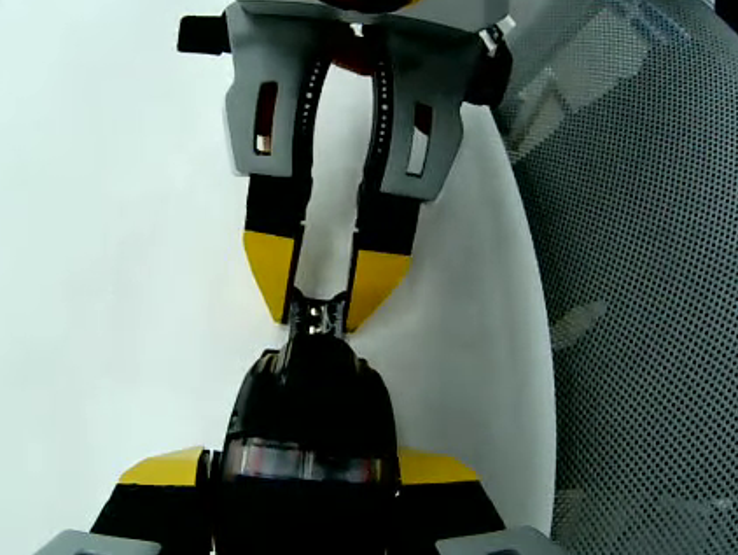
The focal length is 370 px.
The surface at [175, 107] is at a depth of 22.0 cm.
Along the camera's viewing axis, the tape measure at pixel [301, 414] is 8.2 cm out.
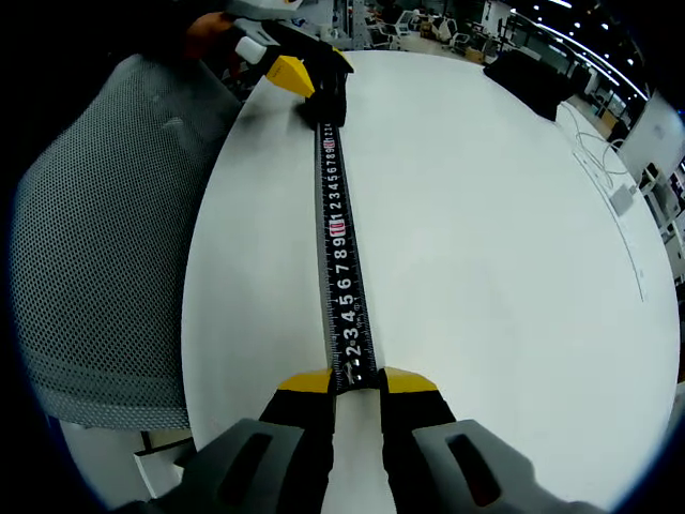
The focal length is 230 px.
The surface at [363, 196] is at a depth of 18.0 cm.
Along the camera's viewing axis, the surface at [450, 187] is 18.4 cm out.
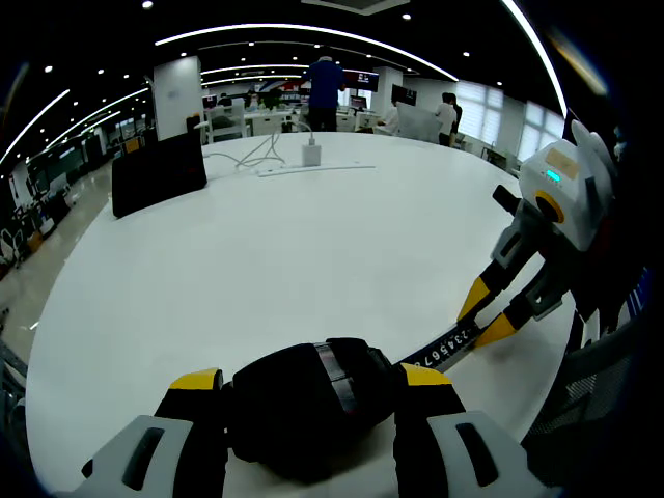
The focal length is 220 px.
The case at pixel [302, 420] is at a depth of 6.1 cm.
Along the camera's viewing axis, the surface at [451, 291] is 21.2 cm out.
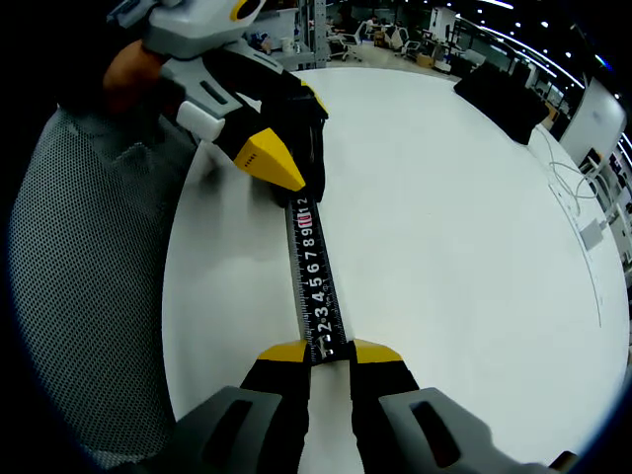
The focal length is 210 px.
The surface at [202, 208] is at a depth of 18.2 cm.
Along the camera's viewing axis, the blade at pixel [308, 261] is 13.8 cm out.
